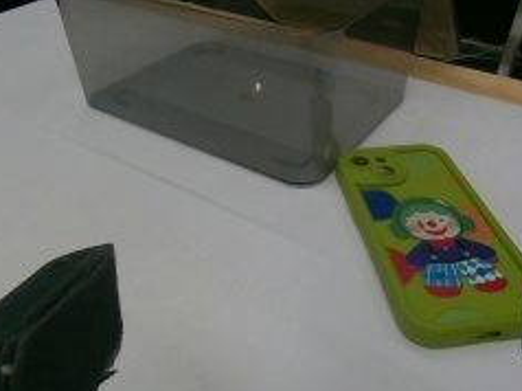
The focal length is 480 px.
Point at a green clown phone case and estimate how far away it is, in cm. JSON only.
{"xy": [452, 269], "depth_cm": 24.3}
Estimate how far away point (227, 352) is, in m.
0.22
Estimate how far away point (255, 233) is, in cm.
27.8
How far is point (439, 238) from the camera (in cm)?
25.9
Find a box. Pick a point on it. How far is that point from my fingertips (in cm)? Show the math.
Where the fingertips would meet: pixel (311, 271), depth ~ 11.2 cm
Box: pixel (244, 84), depth ~ 28.1 cm
Forward = object depth - fingertip depth = 28.1 - 11.2 = 16.9 cm
Right of the fingertips ~ -2.6 cm
Down from the fingertips ~ -10.0 cm
Total distance = sqrt(forward**2 + right**2 + down**2) = sqrt(16.9**2 + (-2.6)**2 + (-10.0)**2) = 19.8 cm
